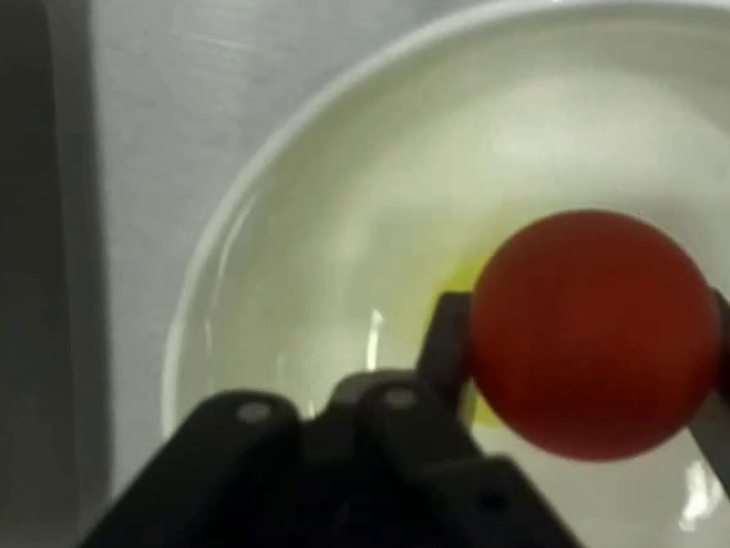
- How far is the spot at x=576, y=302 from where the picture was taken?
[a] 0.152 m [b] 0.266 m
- [a]
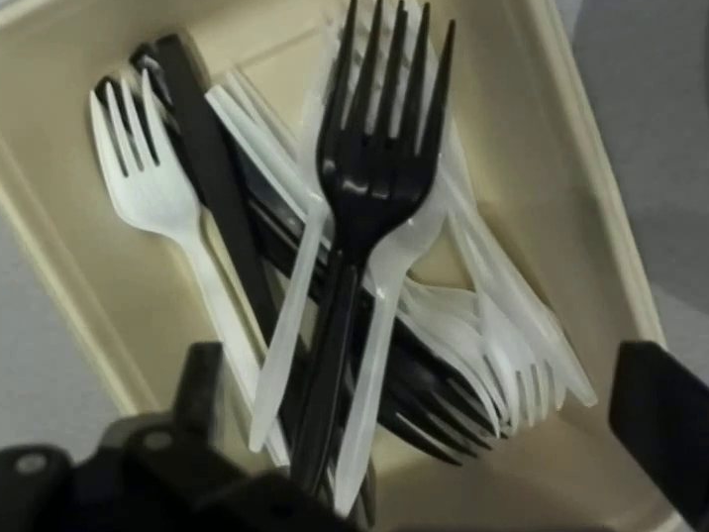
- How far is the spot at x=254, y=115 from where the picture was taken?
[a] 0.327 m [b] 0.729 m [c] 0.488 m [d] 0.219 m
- [d]
